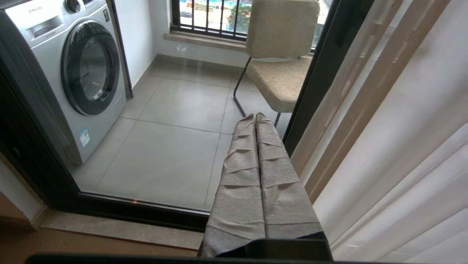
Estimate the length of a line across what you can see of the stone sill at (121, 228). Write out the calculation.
Actual span: about 8.0 cm
Edges: (120, 239), (123, 221)
Span in the image = sqrt((123 - 120)^2 + (239 - 221)^2) = 18 px
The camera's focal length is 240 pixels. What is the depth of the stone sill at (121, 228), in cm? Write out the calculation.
Depth = focal length * actual span / span in the image = 240 * 8.0 / 18 = 106.7 cm
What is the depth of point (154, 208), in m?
1.119
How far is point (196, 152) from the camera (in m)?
1.506
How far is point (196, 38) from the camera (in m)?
2.004
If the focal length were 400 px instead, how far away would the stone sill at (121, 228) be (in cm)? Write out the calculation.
Depth = focal length * actual span / span in the image = 400 * 8.0 / 18 = 177.8 cm
